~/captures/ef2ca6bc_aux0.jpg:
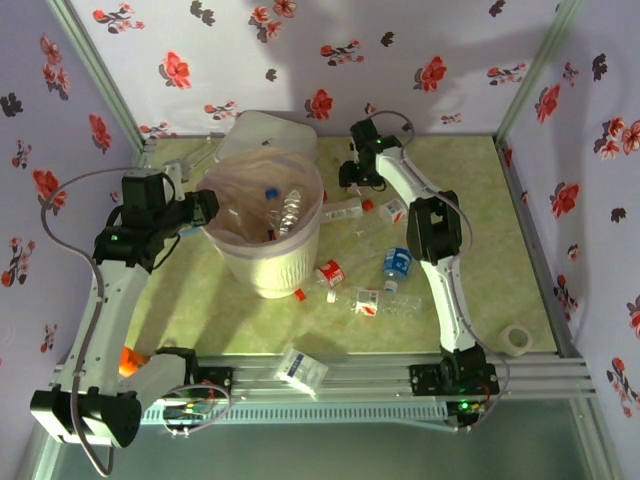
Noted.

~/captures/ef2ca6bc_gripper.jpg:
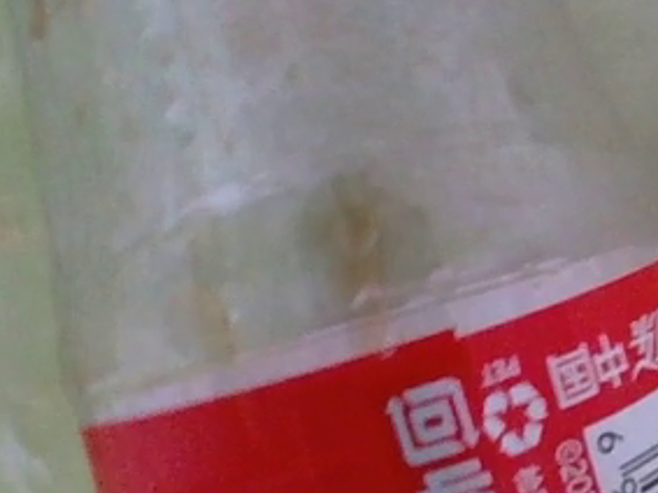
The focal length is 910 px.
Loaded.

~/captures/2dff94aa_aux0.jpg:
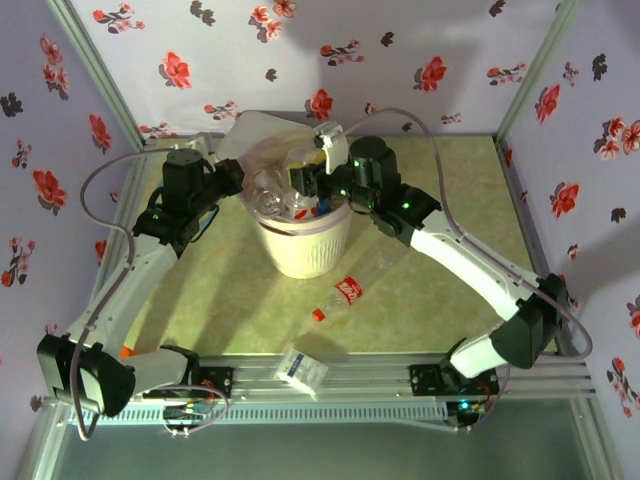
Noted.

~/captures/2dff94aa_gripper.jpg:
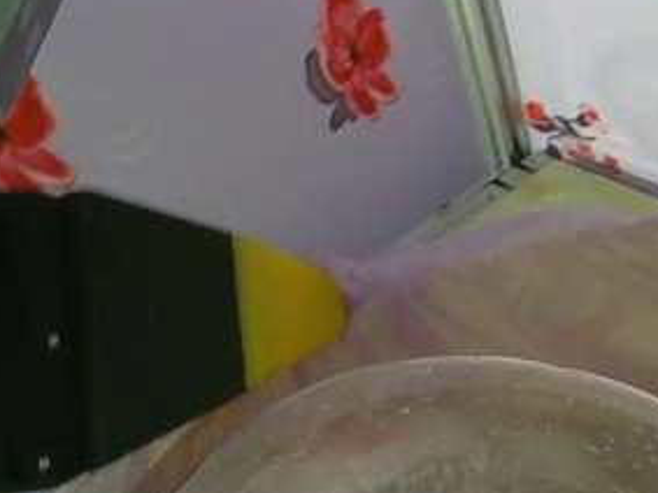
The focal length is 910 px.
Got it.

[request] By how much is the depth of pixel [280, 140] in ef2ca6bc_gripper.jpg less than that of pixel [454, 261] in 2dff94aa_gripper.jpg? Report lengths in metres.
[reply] 0.161 metres
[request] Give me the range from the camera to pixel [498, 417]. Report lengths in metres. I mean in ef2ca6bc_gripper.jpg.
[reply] Roughly 0.063 metres
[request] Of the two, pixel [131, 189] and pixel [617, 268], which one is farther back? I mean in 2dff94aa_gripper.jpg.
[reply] Pixel [131, 189]
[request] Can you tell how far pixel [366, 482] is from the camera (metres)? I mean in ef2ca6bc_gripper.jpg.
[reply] Roughly 0.062 metres
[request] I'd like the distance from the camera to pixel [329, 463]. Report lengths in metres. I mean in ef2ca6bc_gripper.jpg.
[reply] Roughly 0.063 metres
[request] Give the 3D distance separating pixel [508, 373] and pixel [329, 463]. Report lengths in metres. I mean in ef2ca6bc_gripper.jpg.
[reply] Roughly 0.014 metres
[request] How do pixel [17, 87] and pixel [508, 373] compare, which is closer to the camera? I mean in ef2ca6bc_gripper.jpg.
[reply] Pixel [508, 373]
